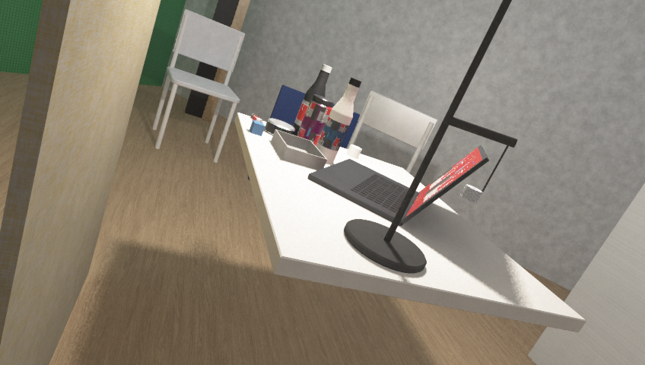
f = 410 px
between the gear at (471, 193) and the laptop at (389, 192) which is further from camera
laptop
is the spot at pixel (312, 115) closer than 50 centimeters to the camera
No.
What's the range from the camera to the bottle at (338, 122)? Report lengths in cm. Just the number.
105.9
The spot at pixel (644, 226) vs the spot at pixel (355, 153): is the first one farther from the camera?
Yes.
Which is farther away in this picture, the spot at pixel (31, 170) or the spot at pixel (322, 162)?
spot at pixel (322, 162)
